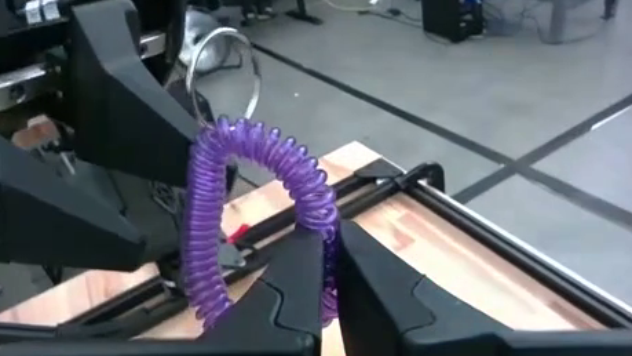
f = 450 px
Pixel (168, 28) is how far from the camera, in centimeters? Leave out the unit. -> 19.4
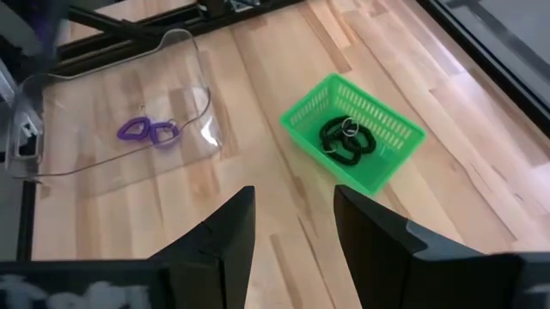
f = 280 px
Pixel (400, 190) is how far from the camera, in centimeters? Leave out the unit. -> 37.1
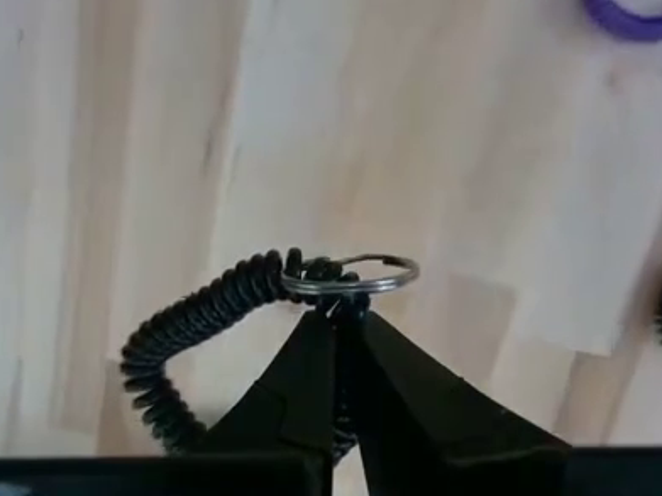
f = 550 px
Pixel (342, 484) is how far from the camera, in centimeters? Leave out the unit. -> 26.7
